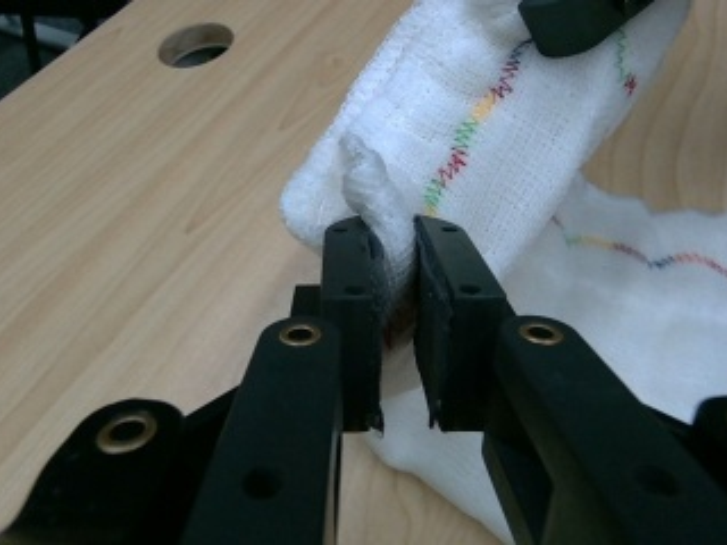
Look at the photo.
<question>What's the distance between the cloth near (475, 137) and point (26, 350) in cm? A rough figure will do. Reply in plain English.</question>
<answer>approx 19 cm</answer>
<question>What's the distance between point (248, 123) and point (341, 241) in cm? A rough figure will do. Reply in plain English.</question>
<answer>approx 19 cm</answer>
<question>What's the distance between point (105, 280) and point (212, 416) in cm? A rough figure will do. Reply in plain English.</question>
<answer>approx 17 cm</answer>
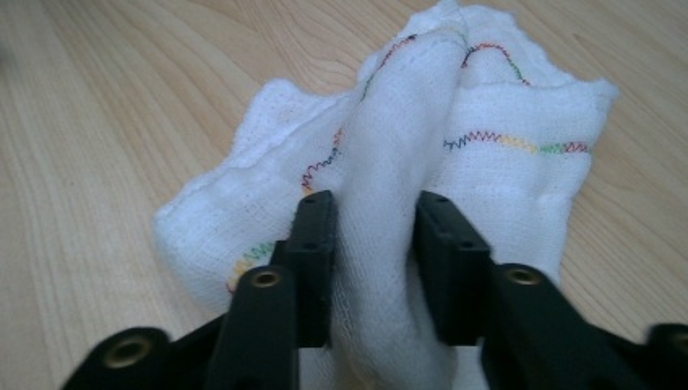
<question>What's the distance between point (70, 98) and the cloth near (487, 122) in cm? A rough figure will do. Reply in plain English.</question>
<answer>approx 18 cm</answer>
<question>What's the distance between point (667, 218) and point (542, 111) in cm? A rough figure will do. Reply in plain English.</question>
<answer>approx 8 cm</answer>
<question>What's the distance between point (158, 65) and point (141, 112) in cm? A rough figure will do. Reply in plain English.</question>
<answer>approx 3 cm</answer>
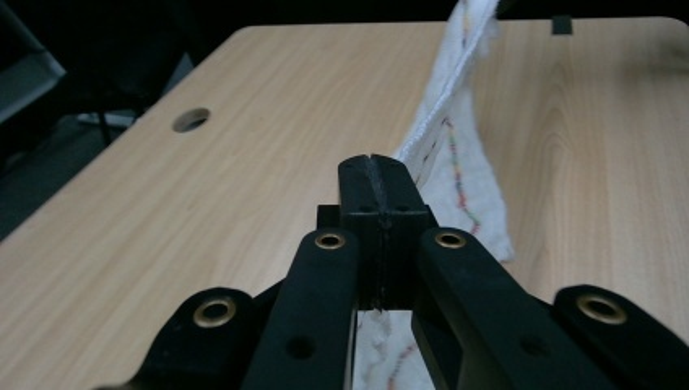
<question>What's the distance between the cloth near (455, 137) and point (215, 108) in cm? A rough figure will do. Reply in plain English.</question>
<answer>approx 30 cm</answer>
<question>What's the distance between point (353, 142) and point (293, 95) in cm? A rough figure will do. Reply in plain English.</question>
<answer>approx 13 cm</answer>
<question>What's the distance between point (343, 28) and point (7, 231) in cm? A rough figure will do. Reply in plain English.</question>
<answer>approx 169 cm</answer>
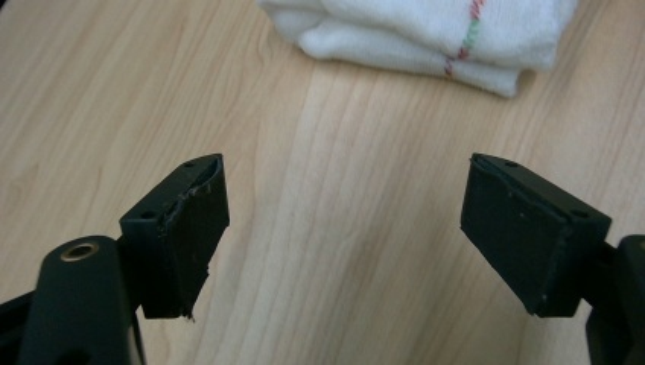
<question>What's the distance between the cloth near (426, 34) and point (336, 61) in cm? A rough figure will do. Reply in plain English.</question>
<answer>approx 5 cm</answer>
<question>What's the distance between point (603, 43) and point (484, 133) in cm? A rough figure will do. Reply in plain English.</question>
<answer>approx 6 cm</answer>
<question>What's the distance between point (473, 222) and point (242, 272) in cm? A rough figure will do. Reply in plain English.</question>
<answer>approx 11 cm</answer>
